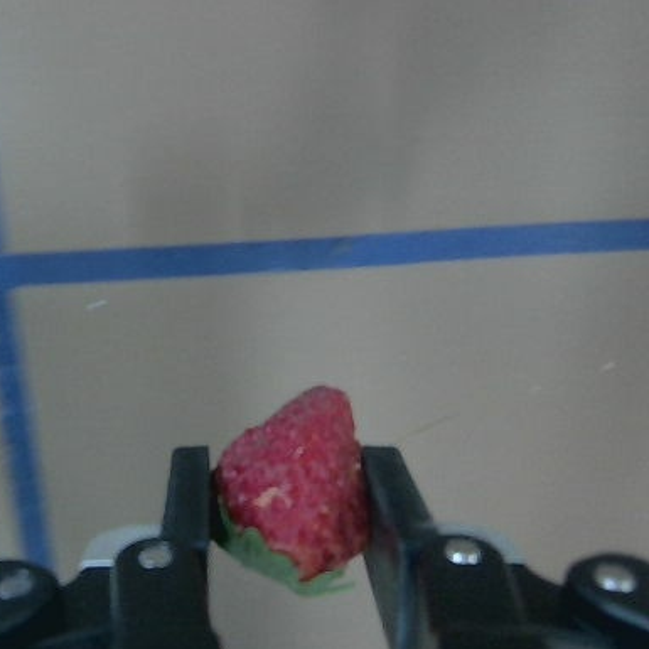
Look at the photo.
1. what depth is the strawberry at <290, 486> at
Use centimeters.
13.4 cm
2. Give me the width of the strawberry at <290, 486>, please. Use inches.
1.0 in
